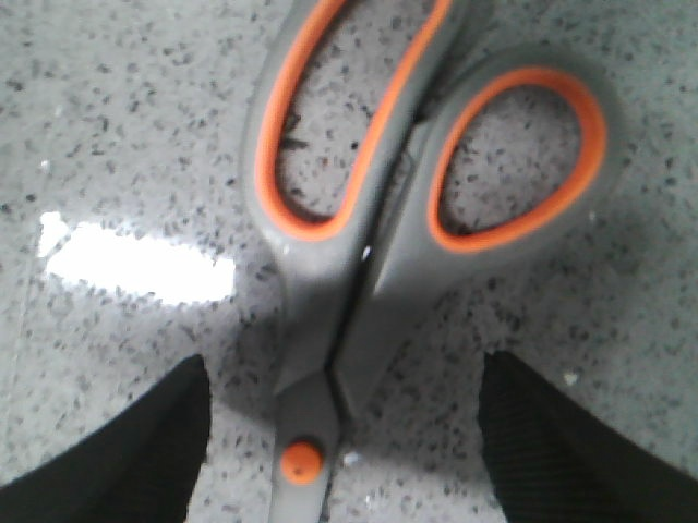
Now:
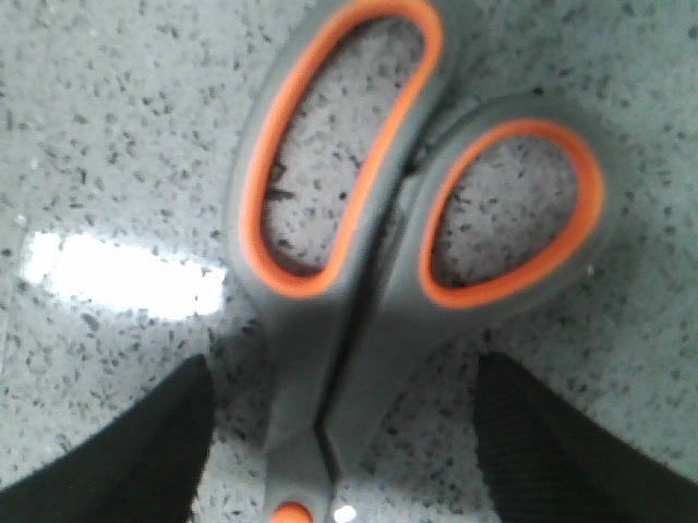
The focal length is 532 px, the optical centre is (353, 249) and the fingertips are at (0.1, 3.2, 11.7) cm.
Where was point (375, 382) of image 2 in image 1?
[383, 325]
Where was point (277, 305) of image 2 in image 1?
[290, 248]
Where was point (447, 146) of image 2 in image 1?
[456, 93]
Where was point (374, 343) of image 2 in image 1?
[383, 288]
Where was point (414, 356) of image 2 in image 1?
[422, 301]
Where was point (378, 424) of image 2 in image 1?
[386, 367]
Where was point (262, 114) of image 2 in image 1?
[277, 63]
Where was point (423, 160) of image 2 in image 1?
[433, 108]
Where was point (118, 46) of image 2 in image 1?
out of view
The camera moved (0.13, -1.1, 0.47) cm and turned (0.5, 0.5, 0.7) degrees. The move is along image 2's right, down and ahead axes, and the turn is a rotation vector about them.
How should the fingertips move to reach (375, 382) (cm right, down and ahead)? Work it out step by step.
Same point in image 1: (383, 325)
Lens distortion: small
With the camera's turn undone = (383, 325) rotated by (-0.5, -0.5, -0.7) degrees = (379, 329)
Disparity in y = 329 - 382 = -53 px
Pixels from centre = 329 - 249 = 80 px
Depth = (focal length * move down - pixels from centre * move ahead) / disparity = (532 * (-1.1) - 80 * 0.47) / (-53) = (-585.2 - 37.6) / (-53) = -622.8 / (-53) = 11.8 cm
Right of the camera = (x - centre x) * depth / focal length = (375 - 353) * 11.8 / 532 = 0.5 cm
Down from the camera = (y - centre y) * depth / focal length = (382 - 249) * 11.8 / 532 = 3.0 cm
Offset = (right, down, depth) - fingertips = (0.5, 3.0, 11.8) - (0.1, 3.2, 11.7) = (0.4, -0.2, 0.1) cm
Between the fingers? yes
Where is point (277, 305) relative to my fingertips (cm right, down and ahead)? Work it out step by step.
Same point in image 1: (290, 248)
Lens distortion: small
With the camera's turn undone = (290, 248) rotated by (-0.5, -0.5, -0.7) degrees = (285, 253)
Disparity in y = 253 - 305 = -52 px
Pixels from centre = 253 - 249 = 4 px
Depth = (focal length * move down - pixels from centre * move ahead) / disparity = (532 * (-1.1) - 4 * 0.47) / (-52) = (-585.2 - 1.88) / (-52) = -587.08 / (-52) = 11.3 cm
Right of the camera = (x - centre x) * depth / focal length = (277 - 353) * 11.3 / 532 = -1.6 cm
Down from the camera = (y - centre y) * depth / focal length = (305 - 249) * 11.3 / 532 = 1.2 cm
Offset = (right, down, depth) - fingertips = (-1.6, 1.2, 11.3) - (0.1, 3.2, 11.7) = (-1.7, -2.0, -0.4) cm
Between the fingers? no
